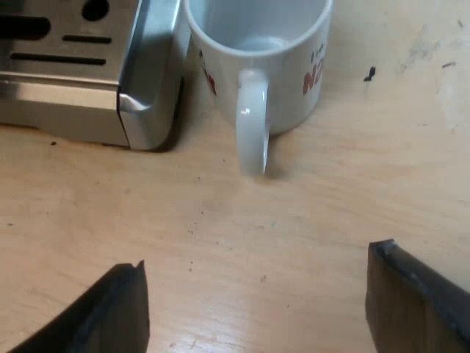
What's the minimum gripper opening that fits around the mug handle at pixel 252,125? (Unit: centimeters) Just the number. 1.8
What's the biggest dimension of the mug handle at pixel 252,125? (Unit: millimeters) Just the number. 63
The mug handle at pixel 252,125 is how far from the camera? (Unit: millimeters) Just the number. 240
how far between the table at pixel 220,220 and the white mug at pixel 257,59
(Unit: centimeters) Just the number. 11.8
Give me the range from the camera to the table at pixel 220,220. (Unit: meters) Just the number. 0.307
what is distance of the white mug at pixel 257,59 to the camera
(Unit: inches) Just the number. 9.2
